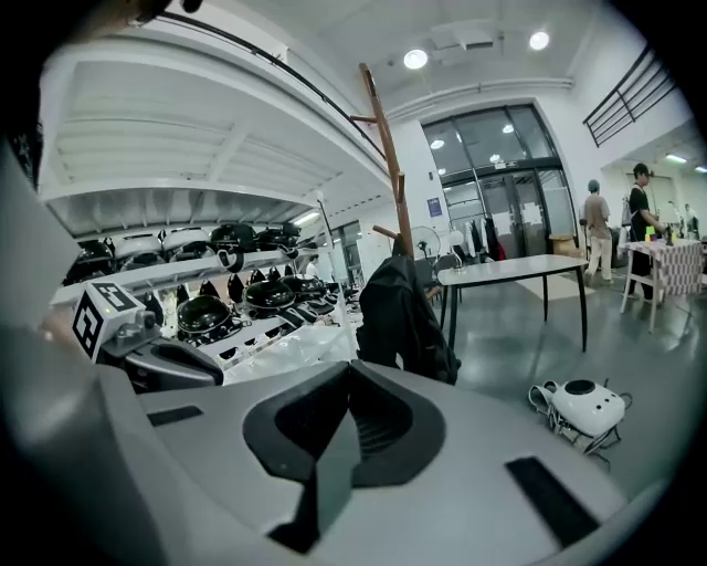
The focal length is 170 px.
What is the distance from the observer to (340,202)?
4367 mm

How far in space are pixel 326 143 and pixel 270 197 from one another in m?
1.385

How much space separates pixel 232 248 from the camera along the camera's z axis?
33.07 inches

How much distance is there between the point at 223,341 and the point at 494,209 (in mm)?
5436

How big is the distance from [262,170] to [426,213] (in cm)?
382.5

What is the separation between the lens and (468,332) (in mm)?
1658

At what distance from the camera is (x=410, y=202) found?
414.7cm

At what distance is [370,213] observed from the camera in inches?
188.64

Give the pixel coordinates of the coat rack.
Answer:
(387,155)

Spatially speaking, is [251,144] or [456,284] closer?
[456,284]

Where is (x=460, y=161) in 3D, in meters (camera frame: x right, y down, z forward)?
(2.841, -3.178, 3.460)

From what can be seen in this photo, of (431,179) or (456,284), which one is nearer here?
(456,284)

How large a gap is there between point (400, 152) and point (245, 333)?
208.97 inches

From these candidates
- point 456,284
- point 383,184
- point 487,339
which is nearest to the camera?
point 456,284

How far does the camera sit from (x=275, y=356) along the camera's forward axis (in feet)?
4.260

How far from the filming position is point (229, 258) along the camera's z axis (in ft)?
2.504

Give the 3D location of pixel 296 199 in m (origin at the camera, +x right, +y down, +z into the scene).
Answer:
(-0.478, -0.674, 1.267)

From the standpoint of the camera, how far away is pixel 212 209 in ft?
3.087
